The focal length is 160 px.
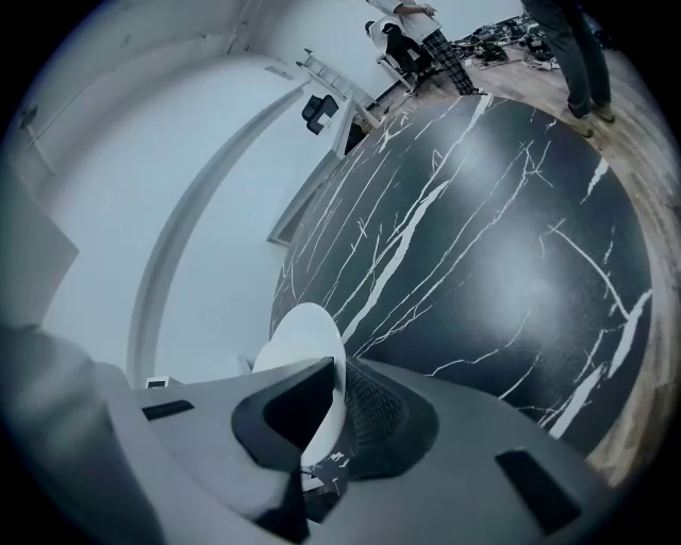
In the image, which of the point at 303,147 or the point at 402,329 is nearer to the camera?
the point at 402,329

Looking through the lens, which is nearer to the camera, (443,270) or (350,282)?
(443,270)

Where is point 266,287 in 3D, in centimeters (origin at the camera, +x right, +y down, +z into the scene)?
(-60.4, 11.2, 122.9)

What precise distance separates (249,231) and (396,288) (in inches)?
54.99

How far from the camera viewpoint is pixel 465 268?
0.399 ft

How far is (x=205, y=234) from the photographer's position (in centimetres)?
101.4

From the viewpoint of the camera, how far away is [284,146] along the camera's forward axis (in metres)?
1.618

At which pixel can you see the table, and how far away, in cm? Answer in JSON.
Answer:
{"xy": [480, 213], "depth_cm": 11.9}

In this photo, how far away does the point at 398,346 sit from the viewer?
15.2 cm

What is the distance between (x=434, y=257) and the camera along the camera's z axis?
0.493ft

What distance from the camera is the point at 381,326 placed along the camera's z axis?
17.7 centimetres

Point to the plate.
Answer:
(297, 335)

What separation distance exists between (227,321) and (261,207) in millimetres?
1024

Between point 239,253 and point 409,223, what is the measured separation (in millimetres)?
1316

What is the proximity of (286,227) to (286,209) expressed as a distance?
0.848 feet

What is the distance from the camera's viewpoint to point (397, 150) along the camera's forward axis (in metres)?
0.251

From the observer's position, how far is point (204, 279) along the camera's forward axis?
3.159ft

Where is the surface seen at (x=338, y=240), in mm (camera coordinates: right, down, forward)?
(-5, -69, 320)

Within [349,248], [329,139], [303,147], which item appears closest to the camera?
[349,248]
